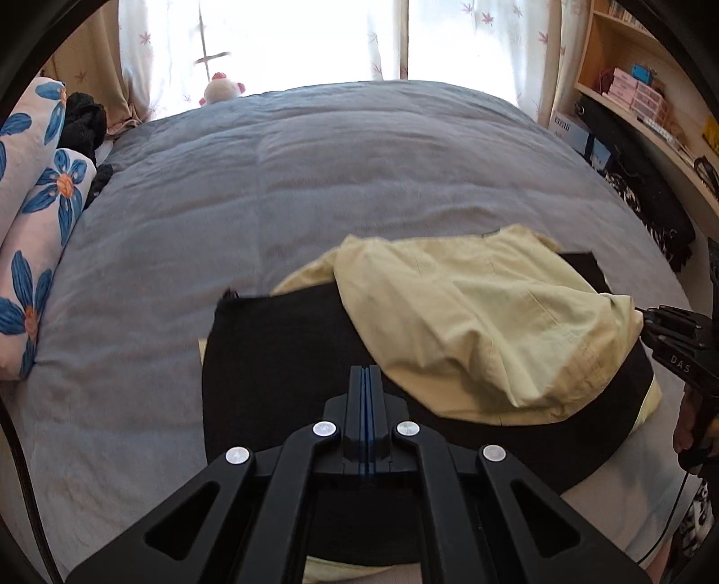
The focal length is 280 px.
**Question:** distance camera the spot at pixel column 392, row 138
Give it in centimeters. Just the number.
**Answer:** 47.8

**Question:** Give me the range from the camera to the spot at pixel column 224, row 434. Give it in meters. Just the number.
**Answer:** 0.200

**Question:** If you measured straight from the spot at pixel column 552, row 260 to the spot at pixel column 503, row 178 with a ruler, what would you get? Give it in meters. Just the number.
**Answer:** 0.273

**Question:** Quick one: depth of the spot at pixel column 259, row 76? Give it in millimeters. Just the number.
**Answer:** 750

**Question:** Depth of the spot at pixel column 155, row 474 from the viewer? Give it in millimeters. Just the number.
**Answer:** 178

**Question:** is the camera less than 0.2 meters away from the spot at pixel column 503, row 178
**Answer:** no

